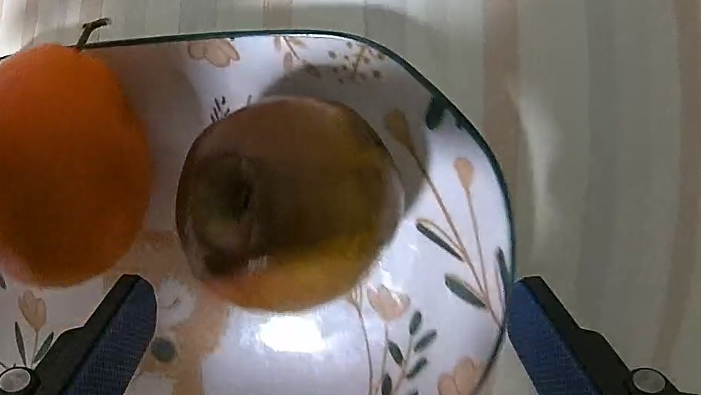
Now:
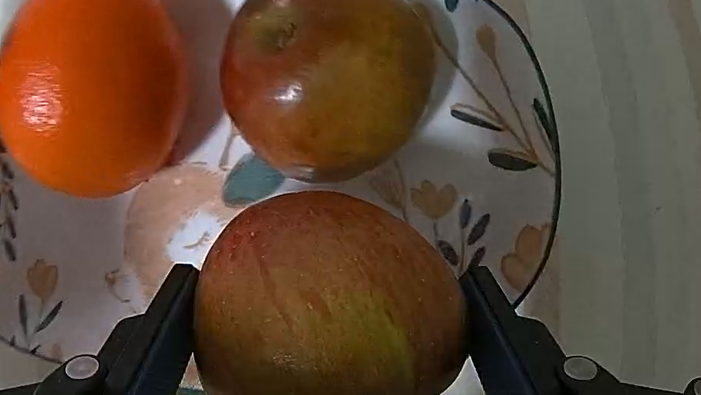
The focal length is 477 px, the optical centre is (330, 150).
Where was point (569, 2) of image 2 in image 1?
[569, 98]
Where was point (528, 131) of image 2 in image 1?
[486, 271]
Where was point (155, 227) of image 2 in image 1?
hidden
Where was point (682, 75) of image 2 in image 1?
[669, 194]
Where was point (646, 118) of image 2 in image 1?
[617, 237]
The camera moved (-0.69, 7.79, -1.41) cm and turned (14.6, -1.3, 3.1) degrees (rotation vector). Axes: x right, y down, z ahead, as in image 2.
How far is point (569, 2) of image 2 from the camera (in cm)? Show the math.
Same point in image 1: (569, 98)
Lens distortion: too large to triangulate
Depth by eye ≈ 17.2 cm
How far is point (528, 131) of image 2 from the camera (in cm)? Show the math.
Same point in image 1: (486, 271)
Lens distortion: too large to triangulate
Depth by eye ≈ 14.2 cm
